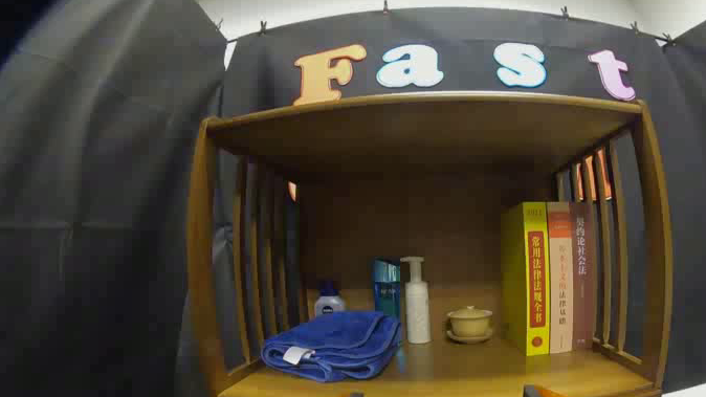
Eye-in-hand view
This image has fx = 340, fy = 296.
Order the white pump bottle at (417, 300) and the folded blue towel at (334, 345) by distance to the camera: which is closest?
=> folded blue towel
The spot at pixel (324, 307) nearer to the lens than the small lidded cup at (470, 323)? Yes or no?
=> no
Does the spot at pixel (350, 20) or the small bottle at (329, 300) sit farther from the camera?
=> spot at pixel (350, 20)
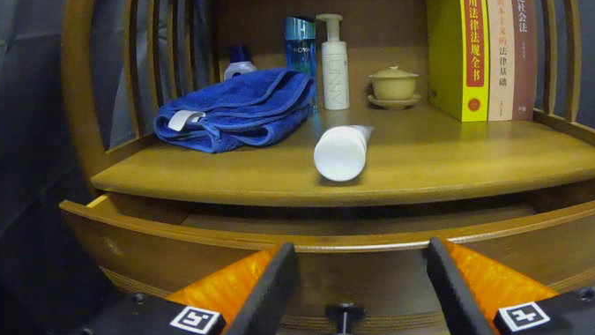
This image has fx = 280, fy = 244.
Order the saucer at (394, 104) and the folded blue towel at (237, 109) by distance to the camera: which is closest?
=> folded blue towel
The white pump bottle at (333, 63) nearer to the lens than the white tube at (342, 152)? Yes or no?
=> no
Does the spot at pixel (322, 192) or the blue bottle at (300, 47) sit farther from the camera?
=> blue bottle at (300, 47)
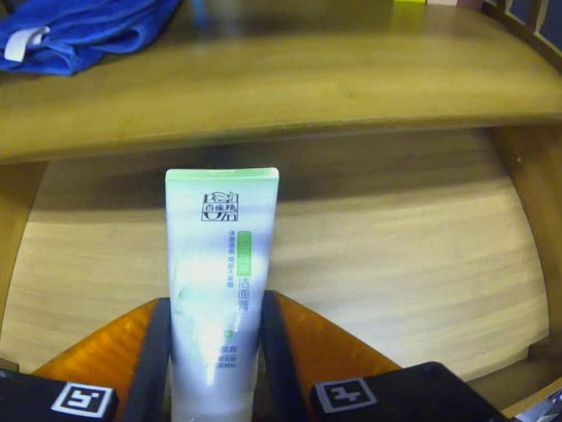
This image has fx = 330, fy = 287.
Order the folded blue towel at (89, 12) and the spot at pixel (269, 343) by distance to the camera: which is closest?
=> spot at pixel (269, 343)
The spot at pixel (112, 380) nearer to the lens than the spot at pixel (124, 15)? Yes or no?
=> yes
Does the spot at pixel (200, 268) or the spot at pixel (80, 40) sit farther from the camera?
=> spot at pixel (80, 40)
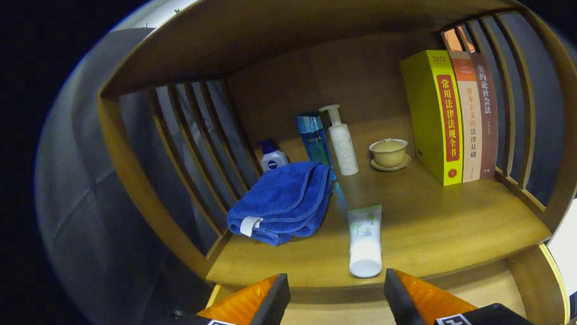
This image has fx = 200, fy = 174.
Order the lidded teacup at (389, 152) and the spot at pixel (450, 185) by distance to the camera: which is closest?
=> spot at pixel (450, 185)
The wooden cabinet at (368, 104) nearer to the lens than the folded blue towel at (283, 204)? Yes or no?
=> no
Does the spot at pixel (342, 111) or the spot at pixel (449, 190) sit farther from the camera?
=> spot at pixel (342, 111)
